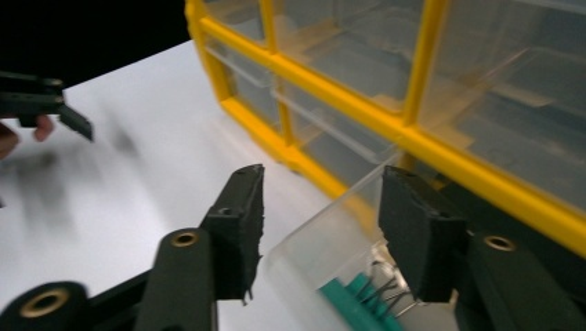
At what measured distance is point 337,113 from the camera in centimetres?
19.5

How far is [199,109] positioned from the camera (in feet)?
1.323

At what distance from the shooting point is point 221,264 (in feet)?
0.238

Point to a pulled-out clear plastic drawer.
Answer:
(325, 254)

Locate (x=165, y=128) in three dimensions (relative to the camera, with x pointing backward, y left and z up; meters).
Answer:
(-0.381, 0.162, 0.046)

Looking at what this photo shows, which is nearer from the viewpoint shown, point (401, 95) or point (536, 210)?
point (536, 210)

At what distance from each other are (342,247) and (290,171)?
13.1 cm

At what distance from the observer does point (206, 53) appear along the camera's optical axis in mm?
317

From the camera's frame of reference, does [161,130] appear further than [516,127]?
Yes

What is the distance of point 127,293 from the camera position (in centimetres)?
6.3

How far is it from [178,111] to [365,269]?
0.314m

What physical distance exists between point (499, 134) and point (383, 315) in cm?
14.0

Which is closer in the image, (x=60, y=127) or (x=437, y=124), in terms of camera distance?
(x=437, y=124)

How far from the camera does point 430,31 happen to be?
0.121 meters

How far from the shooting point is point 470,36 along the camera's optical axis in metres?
0.115

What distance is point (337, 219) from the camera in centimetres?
16.1

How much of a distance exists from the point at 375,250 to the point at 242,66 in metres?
0.190

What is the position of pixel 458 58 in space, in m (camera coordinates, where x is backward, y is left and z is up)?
(-0.122, -0.067, 0.044)
